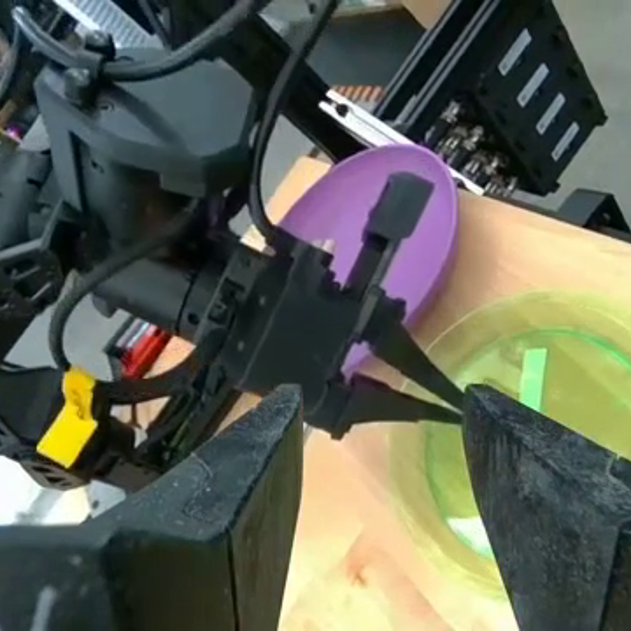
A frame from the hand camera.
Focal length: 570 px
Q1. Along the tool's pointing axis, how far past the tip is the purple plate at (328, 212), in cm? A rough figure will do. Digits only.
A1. 35

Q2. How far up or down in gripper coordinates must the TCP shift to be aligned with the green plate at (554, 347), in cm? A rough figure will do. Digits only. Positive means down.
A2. 6

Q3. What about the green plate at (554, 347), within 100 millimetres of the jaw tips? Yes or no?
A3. no

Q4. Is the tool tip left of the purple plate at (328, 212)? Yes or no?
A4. no

